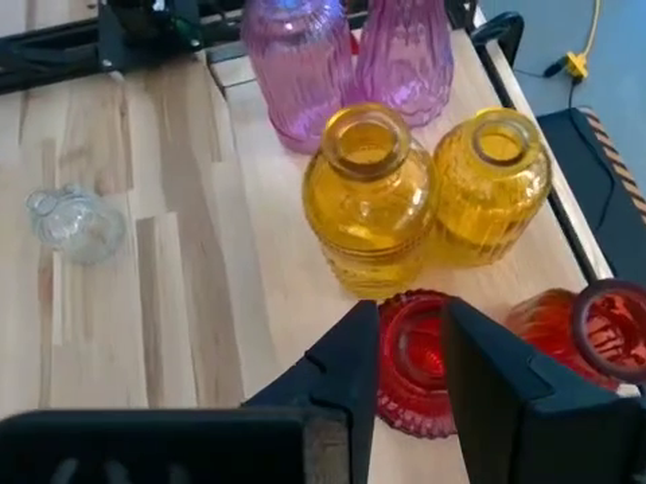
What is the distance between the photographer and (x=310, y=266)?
0.931ft

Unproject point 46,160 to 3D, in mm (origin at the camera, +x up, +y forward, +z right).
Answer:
(93, 534, -315)

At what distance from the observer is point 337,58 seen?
0.821 ft

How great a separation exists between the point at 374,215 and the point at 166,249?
33.9 cm

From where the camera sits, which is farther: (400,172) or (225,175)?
(225,175)

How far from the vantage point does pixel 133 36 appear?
1.780 feet

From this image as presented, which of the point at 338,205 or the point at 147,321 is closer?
the point at 338,205

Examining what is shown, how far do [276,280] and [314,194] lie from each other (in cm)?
10.1

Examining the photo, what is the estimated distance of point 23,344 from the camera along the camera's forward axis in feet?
1.482

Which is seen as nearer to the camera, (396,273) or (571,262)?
(396,273)

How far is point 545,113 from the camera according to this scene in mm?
1399

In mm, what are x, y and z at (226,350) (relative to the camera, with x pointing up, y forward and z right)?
(-102, 421, -89)

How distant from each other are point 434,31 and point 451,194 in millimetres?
107

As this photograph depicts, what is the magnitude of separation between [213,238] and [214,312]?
79 millimetres

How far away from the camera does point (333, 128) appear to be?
0.173m

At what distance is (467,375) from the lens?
80 mm

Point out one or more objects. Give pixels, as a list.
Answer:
- red vases [416,363]

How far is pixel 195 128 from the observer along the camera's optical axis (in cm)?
52.4
